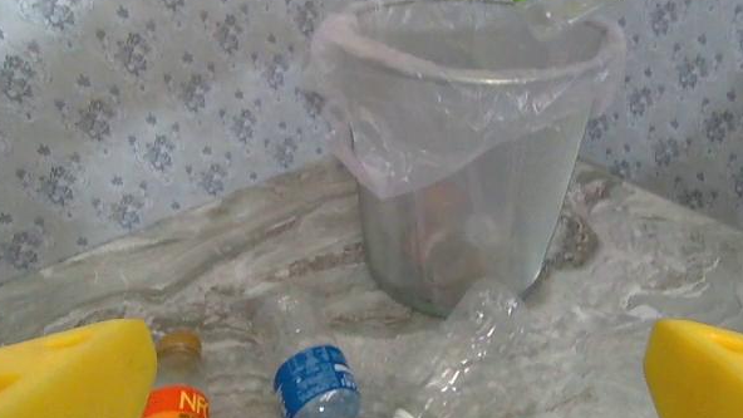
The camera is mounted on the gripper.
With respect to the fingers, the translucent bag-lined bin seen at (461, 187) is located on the right.
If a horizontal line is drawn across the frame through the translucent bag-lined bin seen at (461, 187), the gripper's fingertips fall below it.
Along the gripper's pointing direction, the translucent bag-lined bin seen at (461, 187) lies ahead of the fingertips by 303mm.
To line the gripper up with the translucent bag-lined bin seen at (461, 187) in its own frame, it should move 55mm to the right and 129mm down.
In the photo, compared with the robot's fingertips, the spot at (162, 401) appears lower.
